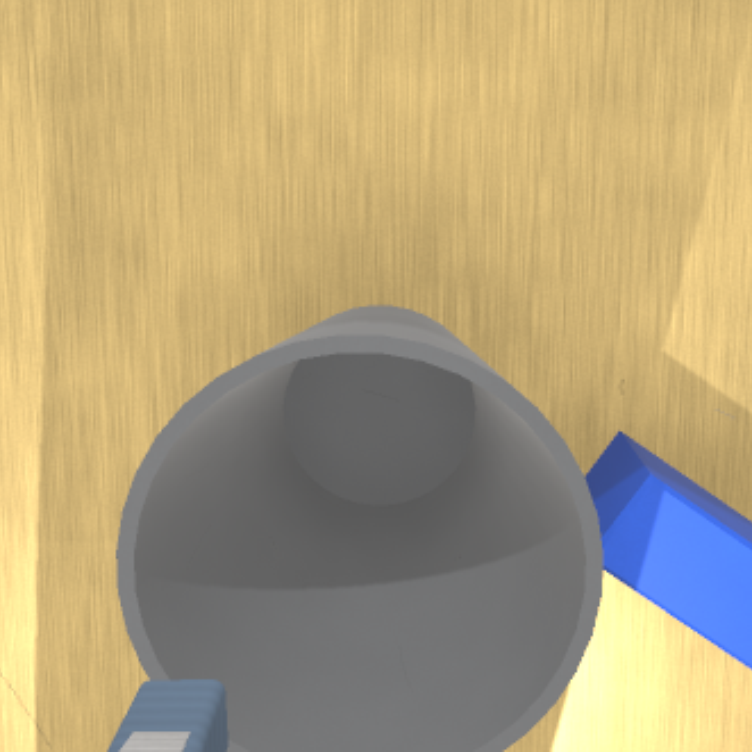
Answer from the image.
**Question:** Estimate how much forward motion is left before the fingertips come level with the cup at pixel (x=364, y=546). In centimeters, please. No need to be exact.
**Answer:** about 13 cm

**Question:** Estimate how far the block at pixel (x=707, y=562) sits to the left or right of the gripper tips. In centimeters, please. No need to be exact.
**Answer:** right 6 cm

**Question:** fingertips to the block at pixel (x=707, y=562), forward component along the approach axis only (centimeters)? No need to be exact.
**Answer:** about 12 cm

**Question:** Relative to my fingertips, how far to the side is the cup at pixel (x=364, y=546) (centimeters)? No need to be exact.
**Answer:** left 3 cm

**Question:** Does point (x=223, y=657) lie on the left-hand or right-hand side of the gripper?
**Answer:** left

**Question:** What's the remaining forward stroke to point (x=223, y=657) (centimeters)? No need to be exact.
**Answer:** about 7 cm

